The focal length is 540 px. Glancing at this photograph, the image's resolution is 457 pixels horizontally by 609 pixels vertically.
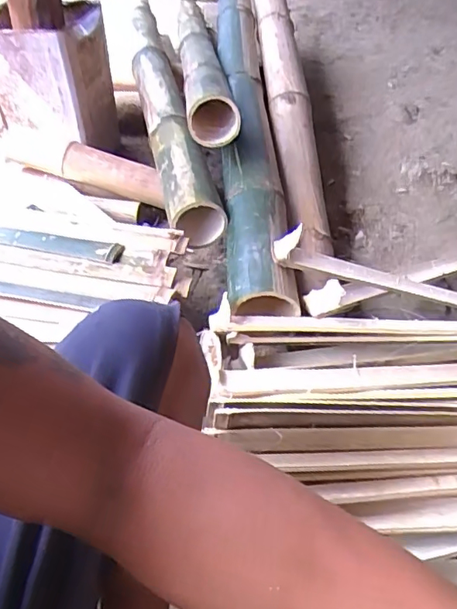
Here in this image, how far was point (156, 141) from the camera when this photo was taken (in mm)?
1130

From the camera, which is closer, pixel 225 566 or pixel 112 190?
pixel 225 566

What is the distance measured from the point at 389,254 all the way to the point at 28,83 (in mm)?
880

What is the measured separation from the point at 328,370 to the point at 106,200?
69.1cm

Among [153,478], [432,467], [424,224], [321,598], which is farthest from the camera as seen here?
[424,224]

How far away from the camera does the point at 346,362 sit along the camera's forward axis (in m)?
0.807

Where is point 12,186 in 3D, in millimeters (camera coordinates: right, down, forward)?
(-510, -278, 1267)

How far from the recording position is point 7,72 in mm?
1208

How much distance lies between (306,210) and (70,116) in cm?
60.2

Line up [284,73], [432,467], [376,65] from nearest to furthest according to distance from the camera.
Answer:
[432,467] → [284,73] → [376,65]

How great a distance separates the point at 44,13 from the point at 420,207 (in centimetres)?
93.0

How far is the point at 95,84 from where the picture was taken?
1320 millimetres

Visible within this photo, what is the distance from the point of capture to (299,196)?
1054 mm

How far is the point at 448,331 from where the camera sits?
2.809 feet

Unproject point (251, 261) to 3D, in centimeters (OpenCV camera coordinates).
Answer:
(3.5, -6.6, 83.8)

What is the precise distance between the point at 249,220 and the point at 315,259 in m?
0.152

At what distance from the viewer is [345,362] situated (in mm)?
807

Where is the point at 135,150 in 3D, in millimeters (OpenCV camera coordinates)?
(-264, -440, 1542)

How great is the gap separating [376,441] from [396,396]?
7.0 cm

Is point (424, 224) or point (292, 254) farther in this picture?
point (424, 224)

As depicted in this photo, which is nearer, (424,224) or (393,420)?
(393,420)

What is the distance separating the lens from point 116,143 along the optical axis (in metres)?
1.459

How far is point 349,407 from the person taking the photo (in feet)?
2.336
